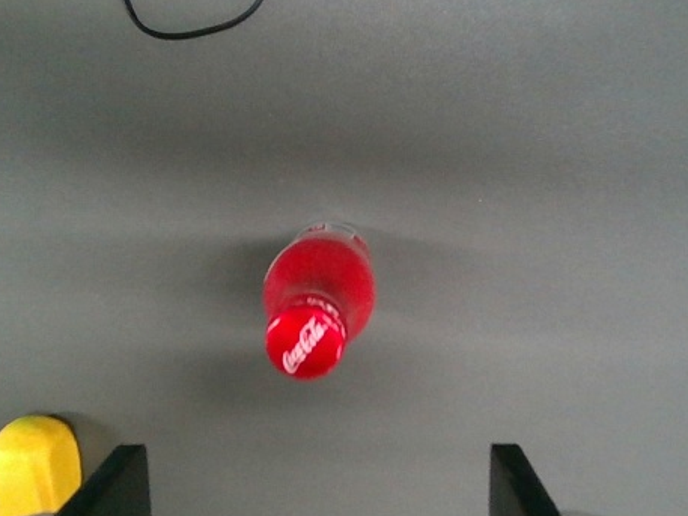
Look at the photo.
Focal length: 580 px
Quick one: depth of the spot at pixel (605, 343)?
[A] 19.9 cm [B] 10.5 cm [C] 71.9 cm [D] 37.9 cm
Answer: D
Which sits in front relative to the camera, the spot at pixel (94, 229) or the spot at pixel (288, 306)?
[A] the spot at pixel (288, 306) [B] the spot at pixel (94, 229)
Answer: A
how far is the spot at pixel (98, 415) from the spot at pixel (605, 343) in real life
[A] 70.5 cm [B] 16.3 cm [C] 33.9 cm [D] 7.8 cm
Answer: C
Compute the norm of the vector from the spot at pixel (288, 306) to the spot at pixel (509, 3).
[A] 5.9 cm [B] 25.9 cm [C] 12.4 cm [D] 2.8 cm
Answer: B
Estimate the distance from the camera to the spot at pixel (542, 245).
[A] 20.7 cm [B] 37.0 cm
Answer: B
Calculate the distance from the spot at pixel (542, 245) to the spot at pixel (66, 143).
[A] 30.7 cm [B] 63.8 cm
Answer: A
